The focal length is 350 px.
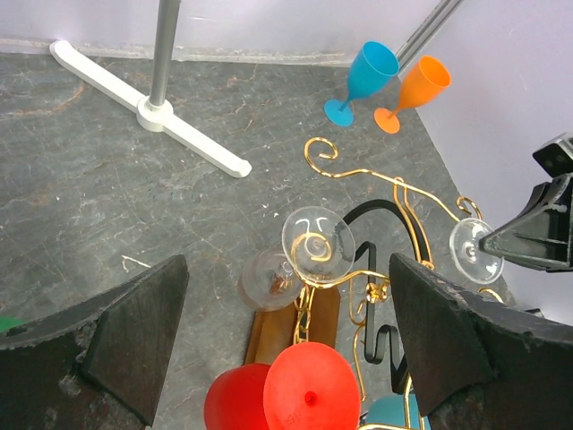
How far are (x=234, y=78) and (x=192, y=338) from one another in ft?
1.65

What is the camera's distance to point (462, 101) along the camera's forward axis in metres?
0.86

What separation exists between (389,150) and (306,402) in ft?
2.20

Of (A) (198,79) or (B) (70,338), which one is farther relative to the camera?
(A) (198,79)

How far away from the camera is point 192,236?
54.3 cm

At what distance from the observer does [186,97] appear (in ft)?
2.12

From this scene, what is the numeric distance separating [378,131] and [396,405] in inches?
23.36

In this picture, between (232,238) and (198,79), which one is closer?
(232,238)

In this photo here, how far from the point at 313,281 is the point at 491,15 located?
80.8 centimetres

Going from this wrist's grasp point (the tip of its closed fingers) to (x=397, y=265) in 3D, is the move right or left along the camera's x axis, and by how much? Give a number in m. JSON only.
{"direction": "right", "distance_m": 0.043}

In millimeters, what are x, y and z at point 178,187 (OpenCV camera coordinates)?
(-184, -43, 567)

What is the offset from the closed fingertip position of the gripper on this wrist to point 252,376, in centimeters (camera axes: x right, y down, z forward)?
(-3.2, 12.2, 15.3)

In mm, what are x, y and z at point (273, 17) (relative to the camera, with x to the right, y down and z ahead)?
(-36, -383, 674)

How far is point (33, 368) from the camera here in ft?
0.20

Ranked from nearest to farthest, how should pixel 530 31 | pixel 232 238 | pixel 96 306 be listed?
pixel 96 306
pixel 232 238
pixel 530 31

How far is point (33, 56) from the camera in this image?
1.833 ft

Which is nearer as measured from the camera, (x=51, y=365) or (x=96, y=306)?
(x=51, y=365)

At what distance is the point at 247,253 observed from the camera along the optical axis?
56.8cm

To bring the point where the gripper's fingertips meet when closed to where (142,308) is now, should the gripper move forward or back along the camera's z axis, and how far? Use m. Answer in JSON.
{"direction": "back", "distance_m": 0.046}

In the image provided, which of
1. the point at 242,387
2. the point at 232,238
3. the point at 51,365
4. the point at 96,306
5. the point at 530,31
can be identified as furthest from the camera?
the point at 530,31

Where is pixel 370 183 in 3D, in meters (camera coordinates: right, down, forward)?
(0.166, -0.066, 0.744)

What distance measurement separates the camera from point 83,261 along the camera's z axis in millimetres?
470

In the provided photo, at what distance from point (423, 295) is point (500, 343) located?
0.04 m

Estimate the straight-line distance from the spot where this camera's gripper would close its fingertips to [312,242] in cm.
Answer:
15.6

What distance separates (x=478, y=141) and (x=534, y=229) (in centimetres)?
54.8

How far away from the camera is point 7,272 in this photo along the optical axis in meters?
0.43

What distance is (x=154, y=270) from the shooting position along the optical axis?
12.4cm
